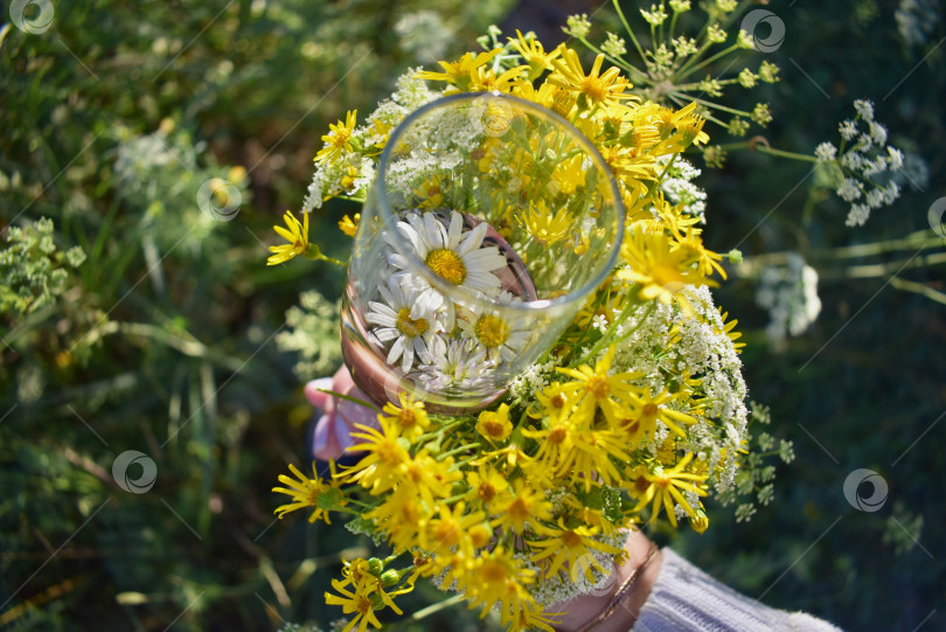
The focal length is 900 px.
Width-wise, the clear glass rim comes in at 3.0in.
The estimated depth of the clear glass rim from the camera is 10.0in.
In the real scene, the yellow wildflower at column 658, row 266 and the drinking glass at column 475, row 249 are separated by 2.5in, point to point.
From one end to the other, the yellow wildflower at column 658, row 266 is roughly 1.2in.
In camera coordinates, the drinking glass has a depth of 11.9in.
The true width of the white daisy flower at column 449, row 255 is 1.6in.
